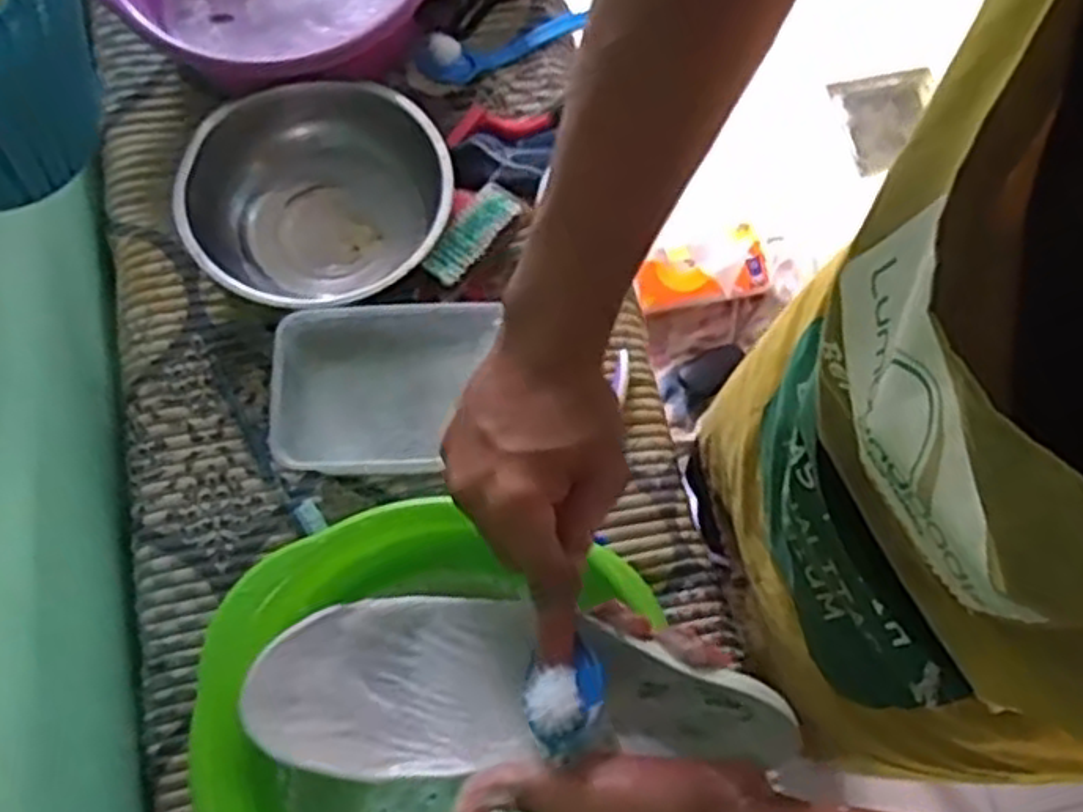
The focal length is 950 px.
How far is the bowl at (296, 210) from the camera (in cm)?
74.1
